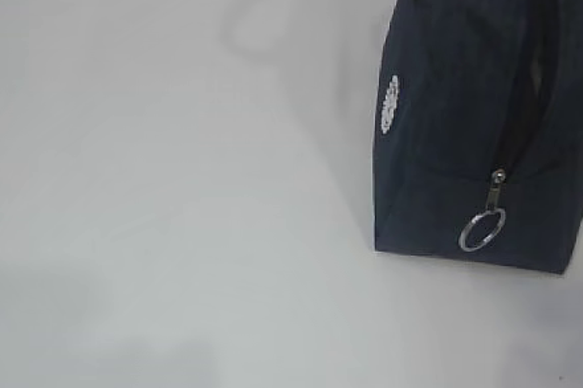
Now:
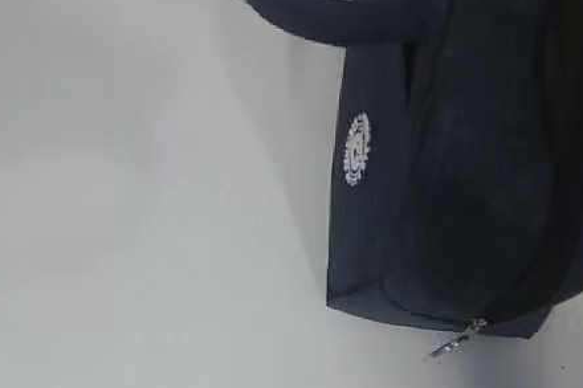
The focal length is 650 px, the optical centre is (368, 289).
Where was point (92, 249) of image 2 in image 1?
[175, 141]
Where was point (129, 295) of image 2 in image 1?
[201, 170]
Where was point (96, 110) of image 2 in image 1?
[190, 61]
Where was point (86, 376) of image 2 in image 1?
[158, 223]
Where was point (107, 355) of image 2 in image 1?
[178, 209]
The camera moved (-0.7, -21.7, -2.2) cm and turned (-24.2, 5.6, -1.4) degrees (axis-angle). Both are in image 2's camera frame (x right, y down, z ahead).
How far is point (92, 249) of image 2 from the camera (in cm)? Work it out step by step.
Same point in image 1: (175, 141)
Lens distortion: small
Without the rotation = (175, 141) rotated by (24.2, -5.6, 1.4) degrees = (57, -224)
Disparity in y = -224 - 249 = -473 px
Pixels from centre = -224 - 289 = -513 px
Depth = (focal length × move down - pixels from centre × move ahead) / disparity = (650 × (-21.7) - (-513) × (-2.2)) / (-473) = (-14105 - 1128.6) / (-473) = -15233.6 / (-473) = 32.2 cm
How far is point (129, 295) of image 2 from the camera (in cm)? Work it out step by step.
Same point in image 1: (201, 170)
Lens distortion: small
Without the rotation = (201, 170) rotated by (24.2, -5.6, 1.4) degrees = (96, -177)
Disparity in y = -177 - 295 = -472 px
Pixels from centre = -177 - 289 = -466 px
Depth = (focal length × move down - pixels from centre × move ahead) / disparity = (650 × (-21.7) - (-466) × (-2.2)) / (-472) = (-14105 - 1025.2) / (-472) = -15130.2 / (-472) = 32.1 cm
